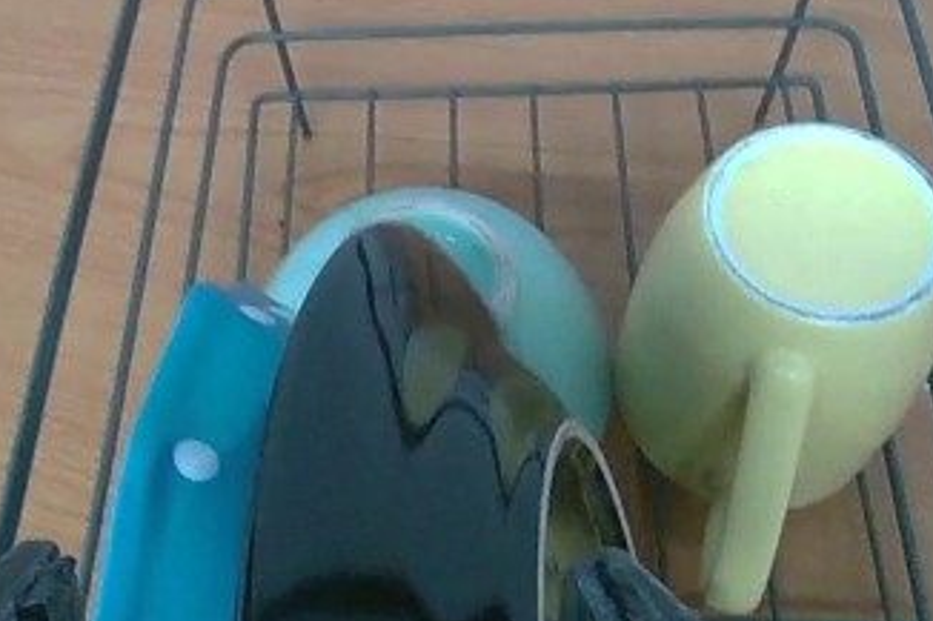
Would a small pan to the left move the yellow mug closer to the edge of the picture?
yes
If I add a logo on one half, which half keeps it off the yellow mug, right or left?
left
